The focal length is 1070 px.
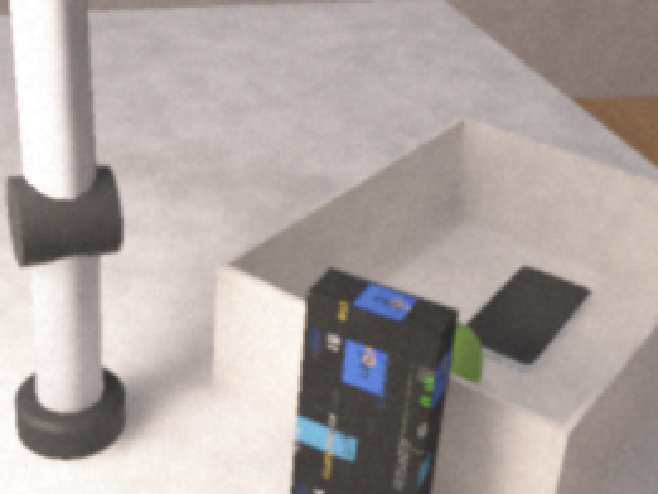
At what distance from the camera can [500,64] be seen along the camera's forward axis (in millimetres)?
1620

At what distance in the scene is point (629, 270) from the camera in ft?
3.61

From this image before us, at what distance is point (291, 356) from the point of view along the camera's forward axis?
850 mm

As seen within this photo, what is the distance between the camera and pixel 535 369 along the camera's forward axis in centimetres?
97.0

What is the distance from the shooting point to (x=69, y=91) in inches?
27.81

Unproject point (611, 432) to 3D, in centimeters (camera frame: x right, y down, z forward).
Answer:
(21.0, 13.6, 83.1)

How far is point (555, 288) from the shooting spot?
42.28 inches

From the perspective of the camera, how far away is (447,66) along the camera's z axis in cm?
159.5

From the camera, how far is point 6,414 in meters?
0.87

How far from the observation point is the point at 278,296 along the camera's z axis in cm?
83.2
